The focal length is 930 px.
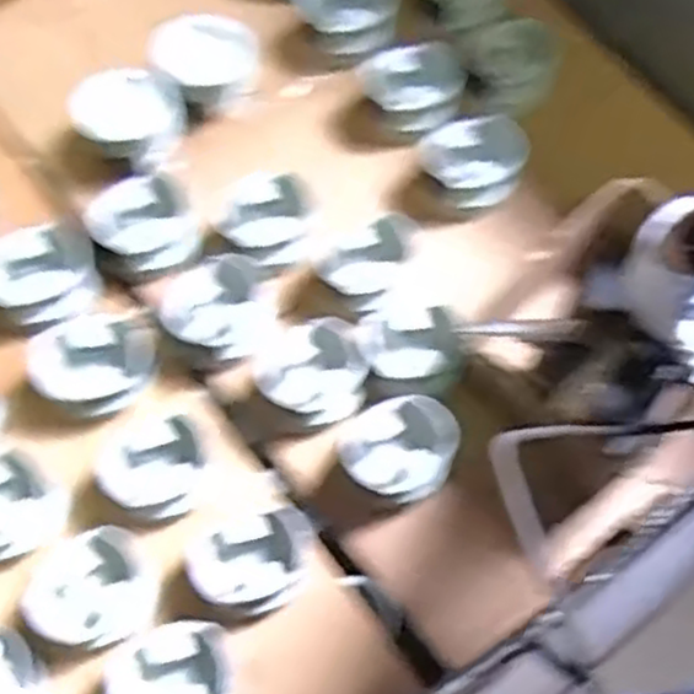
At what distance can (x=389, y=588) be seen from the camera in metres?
0.68

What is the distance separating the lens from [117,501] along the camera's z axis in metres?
0.66

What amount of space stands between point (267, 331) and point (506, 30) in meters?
0.35

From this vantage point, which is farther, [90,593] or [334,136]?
[334,136]

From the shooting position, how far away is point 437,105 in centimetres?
82.3

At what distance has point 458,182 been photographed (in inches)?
30.82

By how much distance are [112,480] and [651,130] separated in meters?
0.53

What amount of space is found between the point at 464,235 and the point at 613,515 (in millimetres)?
270

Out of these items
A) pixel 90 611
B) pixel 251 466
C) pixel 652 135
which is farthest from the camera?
pixel 652 135

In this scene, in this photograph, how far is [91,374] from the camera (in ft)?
2.28

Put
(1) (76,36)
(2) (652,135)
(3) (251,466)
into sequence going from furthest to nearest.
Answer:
(1) (76,36), (2) (652,135), (3) (251,466)

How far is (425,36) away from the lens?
0.85 metres

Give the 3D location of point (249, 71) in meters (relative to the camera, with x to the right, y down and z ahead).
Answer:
(-0.086, -0.240, 0.836)

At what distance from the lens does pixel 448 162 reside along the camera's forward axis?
0.80 metres

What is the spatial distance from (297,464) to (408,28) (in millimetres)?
407

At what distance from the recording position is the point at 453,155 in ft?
2.62

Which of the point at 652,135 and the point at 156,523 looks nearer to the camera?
the point at 156,523

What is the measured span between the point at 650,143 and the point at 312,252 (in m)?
0.31

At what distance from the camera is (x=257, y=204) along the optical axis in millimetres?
769

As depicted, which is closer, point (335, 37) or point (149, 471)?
point (149, 471)

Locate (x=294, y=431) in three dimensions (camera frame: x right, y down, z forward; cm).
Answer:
(-4.1, 6.7, 72.1)

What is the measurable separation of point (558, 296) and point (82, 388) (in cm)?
39.2

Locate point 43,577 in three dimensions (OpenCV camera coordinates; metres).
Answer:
(-0.214, 0.162, 0.637)
